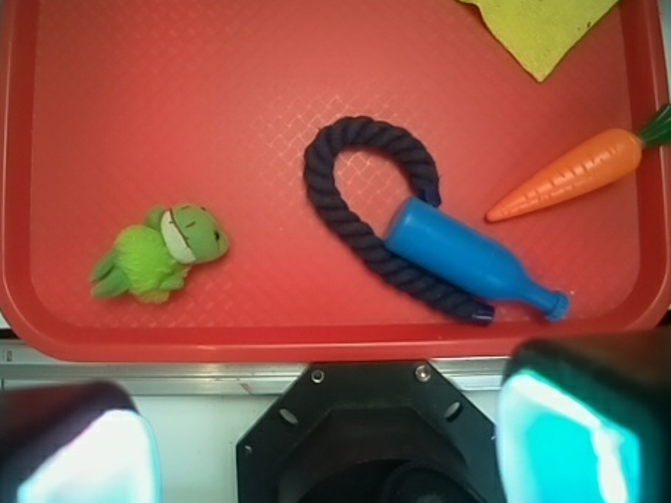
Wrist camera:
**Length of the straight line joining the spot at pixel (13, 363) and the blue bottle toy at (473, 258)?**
29.0 cm

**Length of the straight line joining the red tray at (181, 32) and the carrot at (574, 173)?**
26.0 cm

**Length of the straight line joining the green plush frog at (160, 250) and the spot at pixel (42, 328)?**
9.0 cm

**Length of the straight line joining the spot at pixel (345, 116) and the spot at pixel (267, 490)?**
22.5 cm

